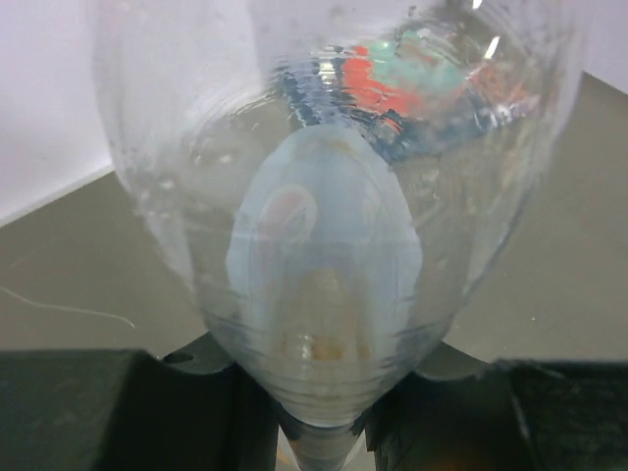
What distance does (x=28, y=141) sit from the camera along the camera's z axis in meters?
0.560

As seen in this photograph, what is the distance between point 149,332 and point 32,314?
6.69 inches

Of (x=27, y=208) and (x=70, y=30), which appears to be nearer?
(x=70, y=30)

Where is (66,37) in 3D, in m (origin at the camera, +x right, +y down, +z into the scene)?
(-0.334, -0.262, 0.501)

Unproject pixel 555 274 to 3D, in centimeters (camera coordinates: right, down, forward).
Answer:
(31.0, 5.0, 49.7)

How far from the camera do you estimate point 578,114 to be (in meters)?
0.646

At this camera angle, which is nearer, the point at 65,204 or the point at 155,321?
the point at 155,321

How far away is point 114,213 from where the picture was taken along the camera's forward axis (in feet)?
1.932

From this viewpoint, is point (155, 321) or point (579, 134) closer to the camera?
point (155, 321)

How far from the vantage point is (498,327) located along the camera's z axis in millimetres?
466

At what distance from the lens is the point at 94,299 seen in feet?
1.689

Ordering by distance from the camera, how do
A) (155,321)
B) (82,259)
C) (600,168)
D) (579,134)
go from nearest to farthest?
1. (155,321)
2. (82,259)
3. (600,168)
4. (579,134)

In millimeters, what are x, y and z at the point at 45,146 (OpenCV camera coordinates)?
(-417, -136, 578)

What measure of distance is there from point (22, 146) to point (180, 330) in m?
0.370

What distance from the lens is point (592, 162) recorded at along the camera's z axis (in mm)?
591

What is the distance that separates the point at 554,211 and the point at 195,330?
0.524 m

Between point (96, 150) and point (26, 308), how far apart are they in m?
0.268

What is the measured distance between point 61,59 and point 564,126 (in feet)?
2.533

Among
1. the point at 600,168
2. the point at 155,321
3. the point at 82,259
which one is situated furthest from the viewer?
the point at 600,168

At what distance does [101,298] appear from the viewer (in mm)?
515

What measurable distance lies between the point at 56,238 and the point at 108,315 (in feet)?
0.554

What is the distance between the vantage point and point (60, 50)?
50.7 centimetres

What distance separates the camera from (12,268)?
1.797ft
